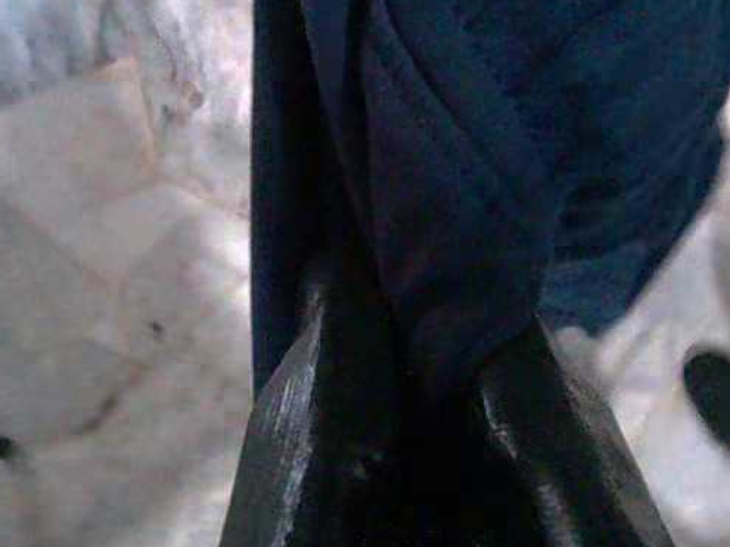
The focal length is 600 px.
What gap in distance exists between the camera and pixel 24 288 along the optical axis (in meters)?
0.847

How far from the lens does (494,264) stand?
0.202ft

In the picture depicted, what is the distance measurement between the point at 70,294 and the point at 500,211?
880 mm

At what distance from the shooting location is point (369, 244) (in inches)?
2.80

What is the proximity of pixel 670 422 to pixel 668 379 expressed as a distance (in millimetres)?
47

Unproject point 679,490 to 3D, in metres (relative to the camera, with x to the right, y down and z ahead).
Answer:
(0.341, 0.235, 0.656)

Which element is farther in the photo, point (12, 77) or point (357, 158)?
point (12, 77)

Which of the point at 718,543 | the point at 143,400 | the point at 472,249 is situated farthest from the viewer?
the point at 143,400

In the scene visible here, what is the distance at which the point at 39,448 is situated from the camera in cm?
81.7

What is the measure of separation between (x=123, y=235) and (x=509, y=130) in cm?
84.2

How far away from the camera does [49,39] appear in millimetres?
886

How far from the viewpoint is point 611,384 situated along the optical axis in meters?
0.685

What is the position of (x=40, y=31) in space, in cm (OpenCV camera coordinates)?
(-48.9, -36.5, 89.0)

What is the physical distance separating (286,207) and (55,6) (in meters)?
0.998

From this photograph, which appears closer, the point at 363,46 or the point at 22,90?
the point at 363,46

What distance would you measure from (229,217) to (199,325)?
0.146m

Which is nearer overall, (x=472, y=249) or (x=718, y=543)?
(x=472, y=249)

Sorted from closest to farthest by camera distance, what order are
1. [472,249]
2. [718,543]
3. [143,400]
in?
1. [472,249]
2. [718,543]
3. [143,400]

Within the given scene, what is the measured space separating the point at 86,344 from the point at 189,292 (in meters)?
0.163

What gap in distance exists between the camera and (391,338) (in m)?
0.064

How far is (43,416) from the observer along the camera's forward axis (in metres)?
0.821

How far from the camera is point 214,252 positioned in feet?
2.617

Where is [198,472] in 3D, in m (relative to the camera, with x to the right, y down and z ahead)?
(-0.207, 0.248, 0.760)
